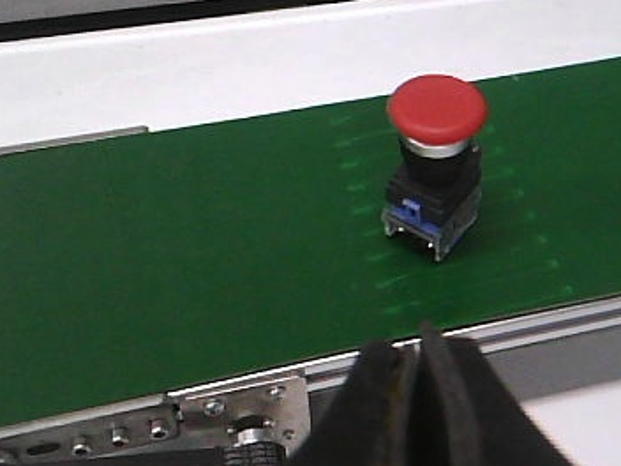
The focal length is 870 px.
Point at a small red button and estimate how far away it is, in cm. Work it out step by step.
Position in the image: (433, 108)
Edges: (389, 110), (486, 110)
Apparent size = 486 - 389 = 97 px
Actual size ≈ 3.8 cm
Distance from the camera = focal length · actual size / apparent size = 870 · 3.8 / 97 = 34.1 cm
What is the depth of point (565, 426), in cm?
40.9
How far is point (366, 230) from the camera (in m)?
0.39
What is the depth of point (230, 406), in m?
0.34
